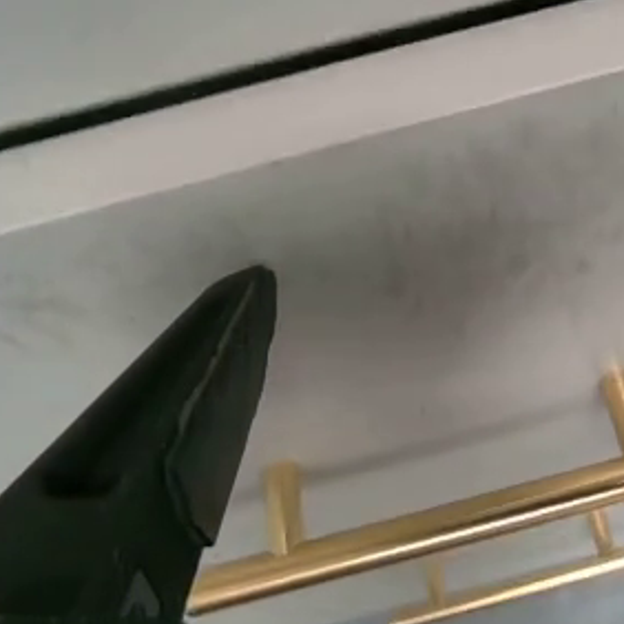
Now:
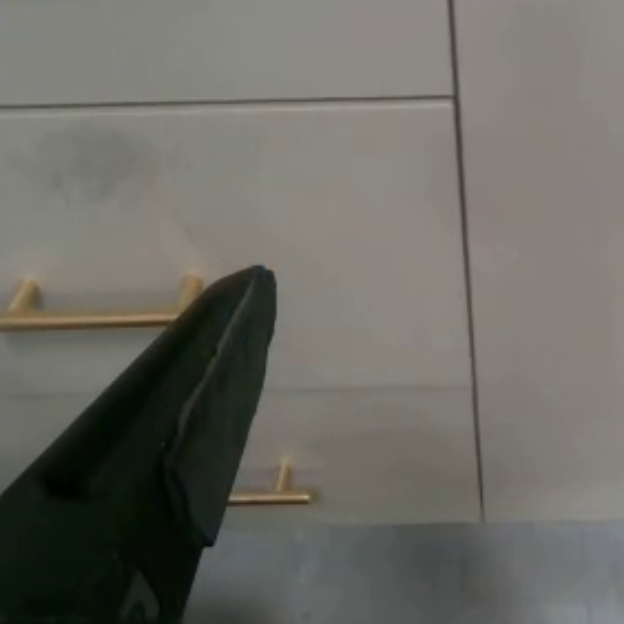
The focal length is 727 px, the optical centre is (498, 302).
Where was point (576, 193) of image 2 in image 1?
out of view
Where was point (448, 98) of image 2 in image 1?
out of view
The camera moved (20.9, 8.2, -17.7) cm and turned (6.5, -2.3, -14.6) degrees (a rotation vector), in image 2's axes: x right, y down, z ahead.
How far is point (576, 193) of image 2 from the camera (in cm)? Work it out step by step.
In image 1: out of view, so can't triangulate
Depth by eye: about 37.1 cm
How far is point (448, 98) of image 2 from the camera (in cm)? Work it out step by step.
In image 1: out of view, so can't triangulate
Depth by eye: about 32.5 cm
